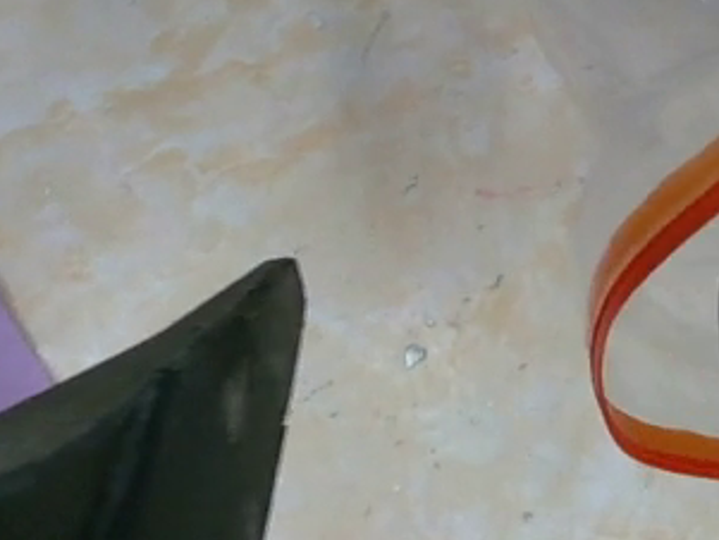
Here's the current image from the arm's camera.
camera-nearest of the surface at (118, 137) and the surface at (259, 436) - The surface at (259, 436).
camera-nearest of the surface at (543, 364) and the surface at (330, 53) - The surface at (330, 53).
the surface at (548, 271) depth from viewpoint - 372 mm.
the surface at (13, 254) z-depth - 310 mm.
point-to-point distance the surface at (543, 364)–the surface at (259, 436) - 261 mm.
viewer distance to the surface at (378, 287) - 351 mm.
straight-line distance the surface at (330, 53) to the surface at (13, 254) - 120 mm.
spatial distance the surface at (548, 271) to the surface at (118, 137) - 170 mm.
